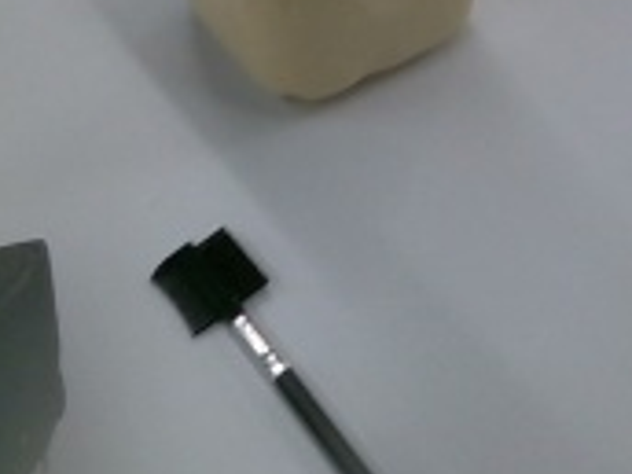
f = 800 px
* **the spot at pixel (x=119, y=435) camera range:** 200 millimeters
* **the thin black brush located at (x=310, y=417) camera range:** 196 millimeters
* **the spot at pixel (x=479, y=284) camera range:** 217 millimeters
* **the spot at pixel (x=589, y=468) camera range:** 188 millimeters
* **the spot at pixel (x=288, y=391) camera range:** 200 millimeters
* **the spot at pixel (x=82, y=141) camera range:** 253 millimeters
